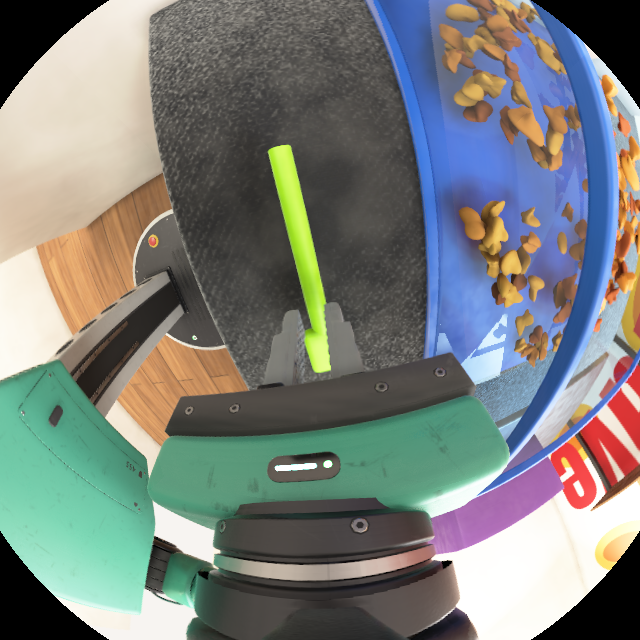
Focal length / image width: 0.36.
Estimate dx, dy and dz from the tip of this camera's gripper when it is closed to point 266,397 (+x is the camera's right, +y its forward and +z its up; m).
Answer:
(-0.014, -0.089, -0.028)

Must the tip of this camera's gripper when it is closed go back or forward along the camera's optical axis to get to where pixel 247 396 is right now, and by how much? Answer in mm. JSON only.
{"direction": "back", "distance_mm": 87}

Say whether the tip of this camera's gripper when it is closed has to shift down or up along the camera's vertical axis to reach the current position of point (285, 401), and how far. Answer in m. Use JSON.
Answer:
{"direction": "down", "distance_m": 0.028}

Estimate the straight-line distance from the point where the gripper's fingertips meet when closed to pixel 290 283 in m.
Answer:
0.081

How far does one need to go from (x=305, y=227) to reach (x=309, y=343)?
0.314 ft

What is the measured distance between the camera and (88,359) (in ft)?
1.059

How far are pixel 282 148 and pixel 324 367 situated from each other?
0.184m

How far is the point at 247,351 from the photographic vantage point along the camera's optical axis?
0.896 ft

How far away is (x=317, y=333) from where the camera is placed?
194mm

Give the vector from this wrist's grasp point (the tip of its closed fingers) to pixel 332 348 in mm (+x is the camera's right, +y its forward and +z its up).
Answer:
(11, -51, -15)

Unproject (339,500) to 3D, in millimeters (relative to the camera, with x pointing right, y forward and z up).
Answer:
(4, 39, -38)

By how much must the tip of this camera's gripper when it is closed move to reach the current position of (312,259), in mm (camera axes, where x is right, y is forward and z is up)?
(-1, 0, 43)

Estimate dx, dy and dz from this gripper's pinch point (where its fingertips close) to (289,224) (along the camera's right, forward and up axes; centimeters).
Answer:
(-1.7, -1.4, 6.5)

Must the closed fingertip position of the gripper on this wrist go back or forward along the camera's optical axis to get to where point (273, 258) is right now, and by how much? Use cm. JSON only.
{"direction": "forward", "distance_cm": 5.4}

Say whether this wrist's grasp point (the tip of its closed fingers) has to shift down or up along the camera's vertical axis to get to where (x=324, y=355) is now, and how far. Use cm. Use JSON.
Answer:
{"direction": "down", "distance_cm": 3.3}

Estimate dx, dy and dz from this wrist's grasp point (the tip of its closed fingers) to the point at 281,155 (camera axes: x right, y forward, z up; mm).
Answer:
(-21, -41, 107)

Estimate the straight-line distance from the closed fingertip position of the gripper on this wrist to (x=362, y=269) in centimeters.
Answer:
9.3

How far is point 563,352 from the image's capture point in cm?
6.5

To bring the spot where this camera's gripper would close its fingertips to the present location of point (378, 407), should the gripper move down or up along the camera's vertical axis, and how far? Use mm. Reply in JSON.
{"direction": "down", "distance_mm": 27}
